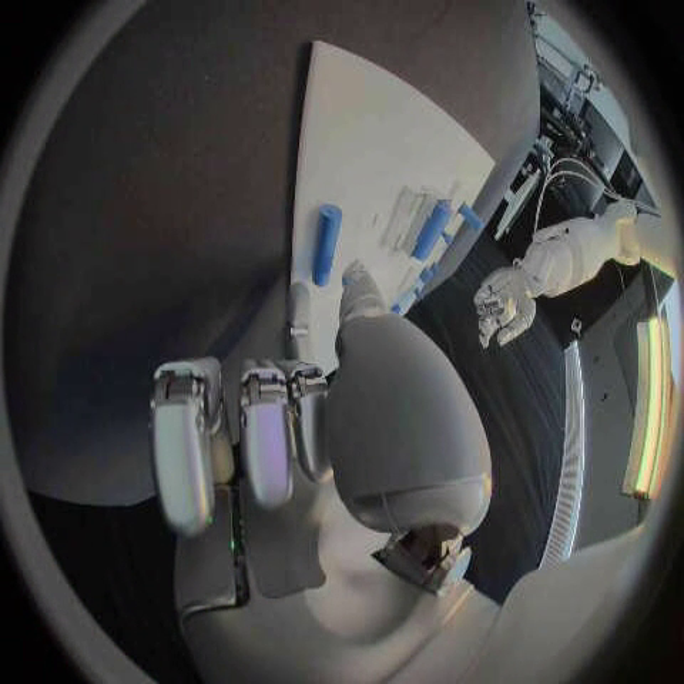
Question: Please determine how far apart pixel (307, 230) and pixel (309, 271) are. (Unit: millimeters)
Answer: 32 mm.

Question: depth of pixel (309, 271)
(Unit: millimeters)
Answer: 145 mm.

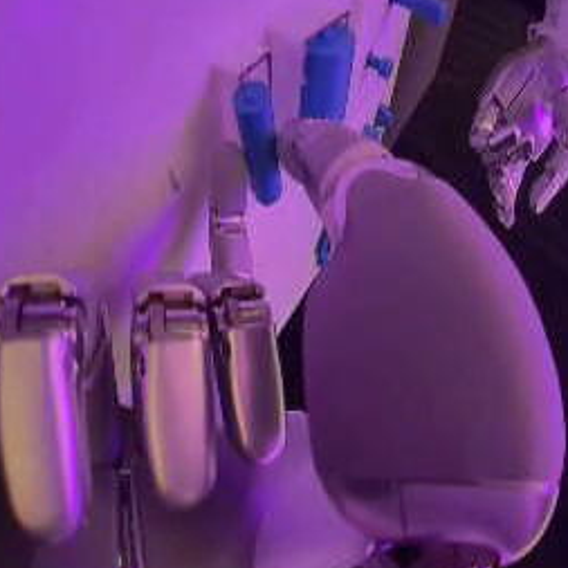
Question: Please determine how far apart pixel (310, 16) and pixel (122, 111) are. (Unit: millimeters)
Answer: 106 mm.

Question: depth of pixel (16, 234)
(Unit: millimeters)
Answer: 67 mm.

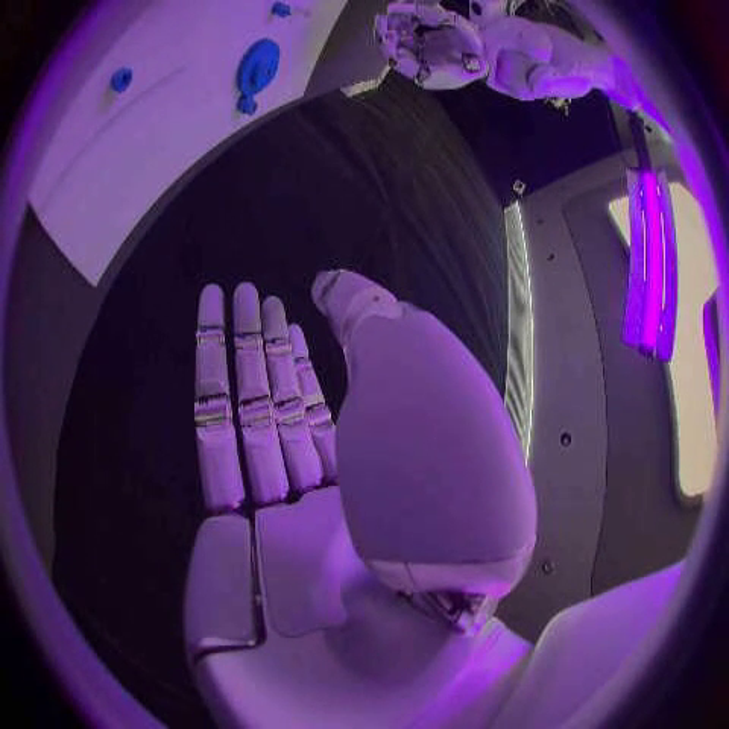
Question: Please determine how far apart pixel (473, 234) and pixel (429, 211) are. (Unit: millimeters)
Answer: 596 mm.

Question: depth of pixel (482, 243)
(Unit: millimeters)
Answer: 1398 mm.

